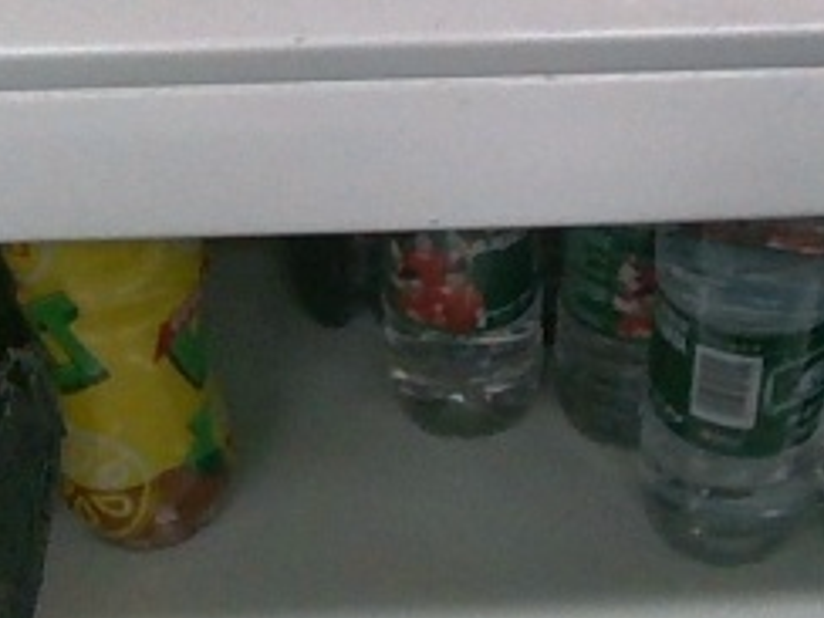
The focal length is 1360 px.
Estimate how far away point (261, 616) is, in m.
0.485
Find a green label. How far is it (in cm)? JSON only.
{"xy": [734, 390], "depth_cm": 45.2}
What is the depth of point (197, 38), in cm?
24.3
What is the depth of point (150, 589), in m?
0.495
